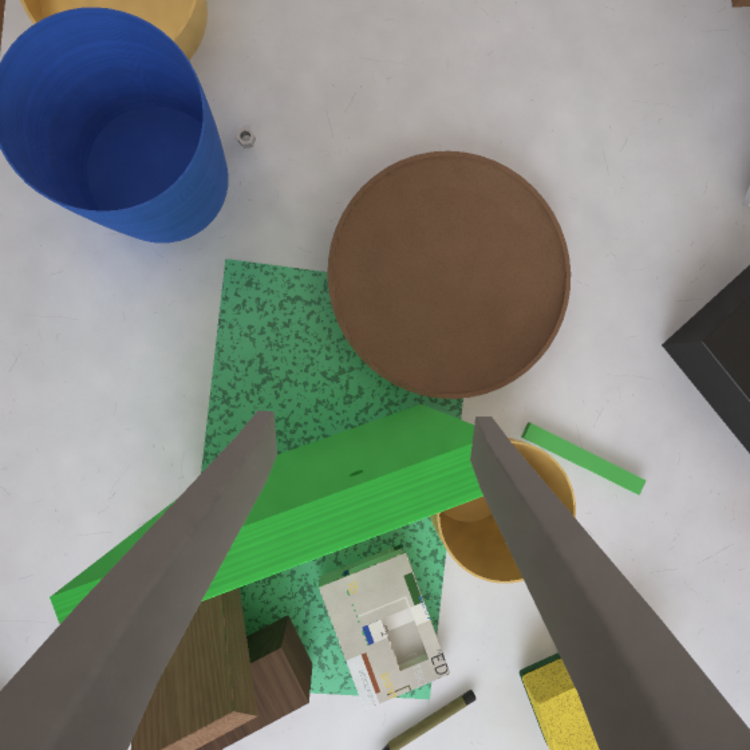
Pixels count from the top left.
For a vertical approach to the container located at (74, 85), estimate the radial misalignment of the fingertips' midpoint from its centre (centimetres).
24.1 cm.
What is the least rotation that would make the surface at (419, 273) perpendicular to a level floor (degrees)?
90 degrees.
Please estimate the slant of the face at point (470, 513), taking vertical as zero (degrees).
89 degrees.
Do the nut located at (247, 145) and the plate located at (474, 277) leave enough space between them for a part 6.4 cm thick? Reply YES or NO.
YES.
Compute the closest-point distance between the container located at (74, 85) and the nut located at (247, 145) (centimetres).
1.4 cm.
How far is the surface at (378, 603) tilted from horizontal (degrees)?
0 degrees.
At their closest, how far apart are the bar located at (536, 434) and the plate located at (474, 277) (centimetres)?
4.2 cm.
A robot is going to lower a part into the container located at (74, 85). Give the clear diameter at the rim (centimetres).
12.3 cm.
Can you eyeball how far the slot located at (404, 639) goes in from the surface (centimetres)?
0.8 cm.
